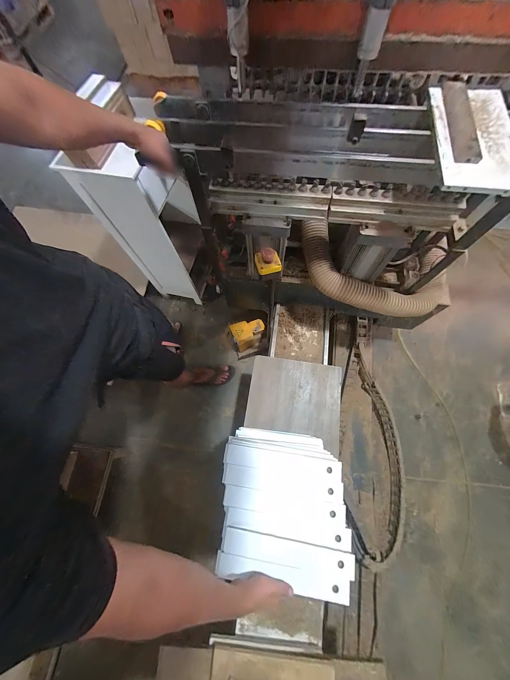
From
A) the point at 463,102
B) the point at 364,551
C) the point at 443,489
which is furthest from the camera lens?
the point at 443,489

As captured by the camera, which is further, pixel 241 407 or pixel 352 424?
pixel 241 407

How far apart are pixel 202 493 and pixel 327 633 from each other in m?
0.77

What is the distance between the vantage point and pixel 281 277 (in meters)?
1.01

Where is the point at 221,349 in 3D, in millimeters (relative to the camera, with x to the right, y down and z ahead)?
(-223, 61, 1534)

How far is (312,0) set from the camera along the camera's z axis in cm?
51.5

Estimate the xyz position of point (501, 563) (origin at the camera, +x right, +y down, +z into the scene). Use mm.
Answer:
(1130, 1021, 1063)

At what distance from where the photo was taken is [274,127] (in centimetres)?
58.1

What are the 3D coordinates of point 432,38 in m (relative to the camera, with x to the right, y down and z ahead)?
(0.383, -0.650, 0.501)

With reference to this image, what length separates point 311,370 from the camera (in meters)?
1.06

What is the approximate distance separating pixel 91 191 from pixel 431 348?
182.5cm

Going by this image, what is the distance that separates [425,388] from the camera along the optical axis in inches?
50.96

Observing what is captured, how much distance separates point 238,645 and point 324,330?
1161 millimetres

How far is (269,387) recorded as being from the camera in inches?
41.39

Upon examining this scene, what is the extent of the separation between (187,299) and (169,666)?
1.56 metres

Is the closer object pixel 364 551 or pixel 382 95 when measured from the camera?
pixel 382 95

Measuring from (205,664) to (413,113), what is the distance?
1621mm

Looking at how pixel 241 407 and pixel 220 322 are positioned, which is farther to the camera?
pixel 220 322

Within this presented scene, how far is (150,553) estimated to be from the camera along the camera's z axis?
12.66 inches

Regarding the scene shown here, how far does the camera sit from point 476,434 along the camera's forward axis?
1203mm

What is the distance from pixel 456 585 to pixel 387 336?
3.904 ft

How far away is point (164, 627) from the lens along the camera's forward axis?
1.026ft

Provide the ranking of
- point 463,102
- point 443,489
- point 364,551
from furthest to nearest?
point 443,489, point 364,551, point 463,102
